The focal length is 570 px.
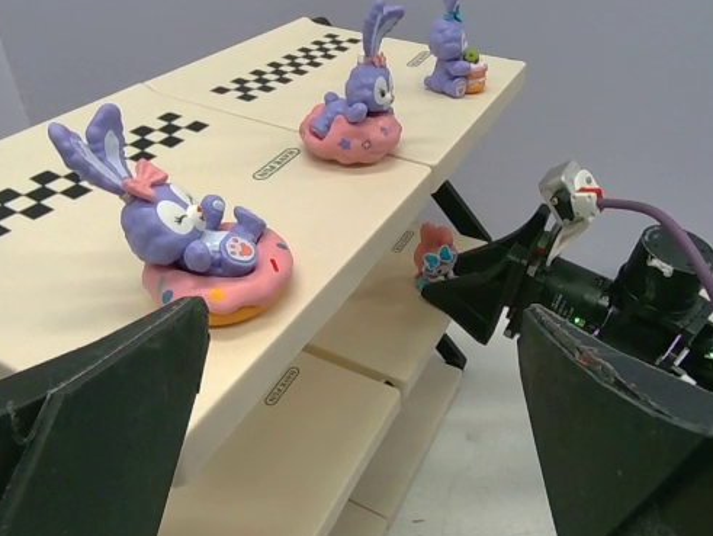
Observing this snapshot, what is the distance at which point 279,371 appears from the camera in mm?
226

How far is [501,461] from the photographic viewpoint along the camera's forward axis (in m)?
0.68

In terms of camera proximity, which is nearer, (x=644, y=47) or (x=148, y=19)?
(x=148, y=19)

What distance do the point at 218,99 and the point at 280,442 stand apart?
25.2 centimetres

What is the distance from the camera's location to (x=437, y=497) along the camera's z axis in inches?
25.24

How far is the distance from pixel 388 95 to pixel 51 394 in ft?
0.87

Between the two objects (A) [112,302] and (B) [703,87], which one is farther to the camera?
(B) [703,87]

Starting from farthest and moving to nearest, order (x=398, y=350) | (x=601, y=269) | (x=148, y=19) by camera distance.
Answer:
(x=601, y=269), (x=148, y=19), (x=398, y=350)

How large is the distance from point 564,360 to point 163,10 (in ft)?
2.22

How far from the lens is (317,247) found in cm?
26.3

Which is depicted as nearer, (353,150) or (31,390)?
(31,390)

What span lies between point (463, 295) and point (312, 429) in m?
0.17

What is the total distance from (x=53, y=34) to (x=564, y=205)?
0.60m

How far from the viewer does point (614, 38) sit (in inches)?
28.06

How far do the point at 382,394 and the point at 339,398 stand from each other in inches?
1.38

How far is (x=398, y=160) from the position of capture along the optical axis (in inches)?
13.05

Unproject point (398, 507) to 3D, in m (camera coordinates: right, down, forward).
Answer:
(0.045, 0.254, 0.611)

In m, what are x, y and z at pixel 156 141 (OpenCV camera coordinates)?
(-0.122, -0.077, 0.350)

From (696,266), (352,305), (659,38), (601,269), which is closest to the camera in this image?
(696,266)

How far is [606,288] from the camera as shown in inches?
18.47

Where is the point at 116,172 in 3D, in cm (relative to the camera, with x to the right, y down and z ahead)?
(-8.8, -3.5, 21.2)

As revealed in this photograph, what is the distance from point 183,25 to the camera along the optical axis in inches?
26.05

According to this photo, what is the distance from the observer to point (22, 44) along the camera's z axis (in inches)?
25.94
